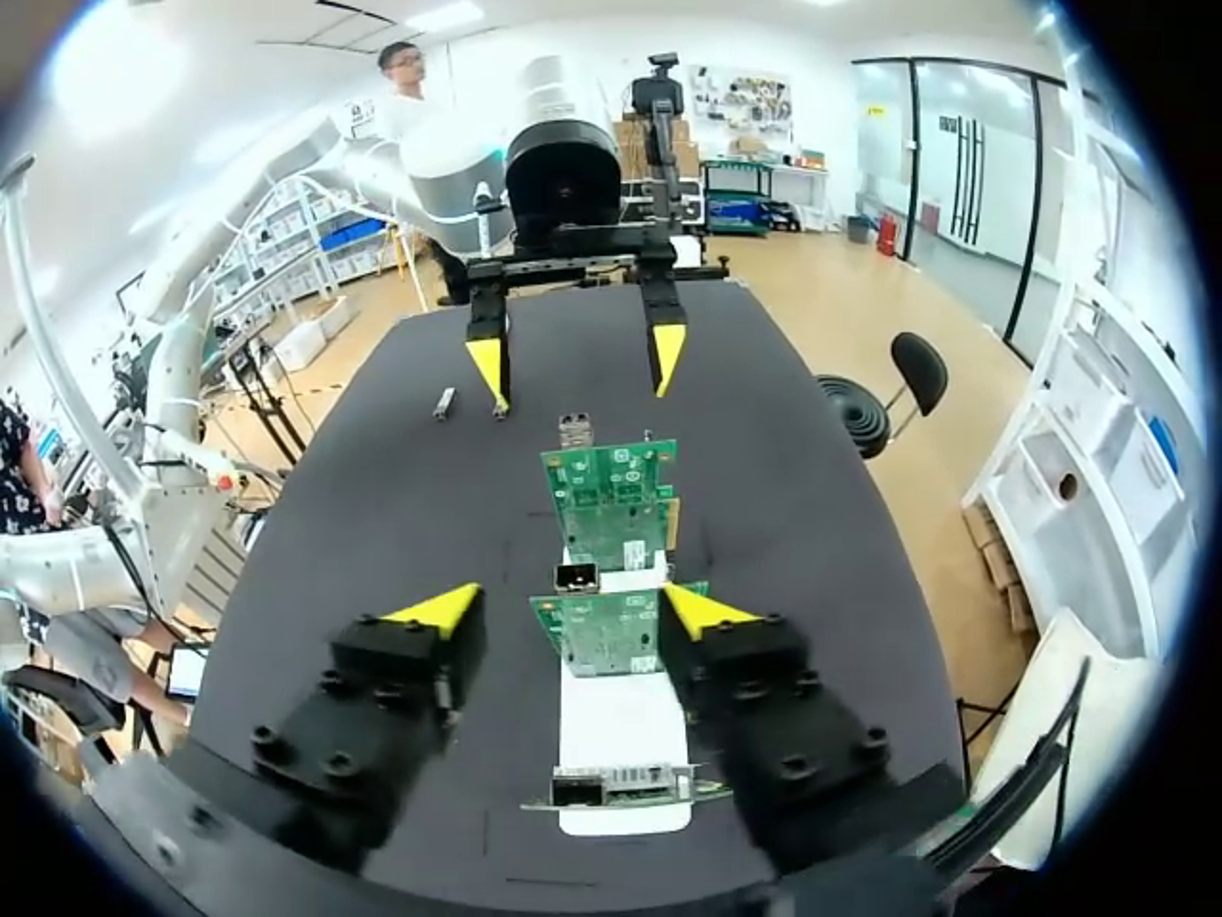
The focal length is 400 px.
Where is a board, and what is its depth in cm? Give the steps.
Location: (613, 501)
Endpoints: (558, 512), (671, 503)
Size in pixels = √((671 - 558)² + (512 - 503)²) = 113 px
Real size ≈ 6.2 cm
Distance from the camera = focal length · real size / size in pixels = 400 · 6.2 / 113 = 21.9 cm
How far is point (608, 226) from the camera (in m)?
0.234
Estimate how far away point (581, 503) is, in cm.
21.6
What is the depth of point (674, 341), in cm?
21.8
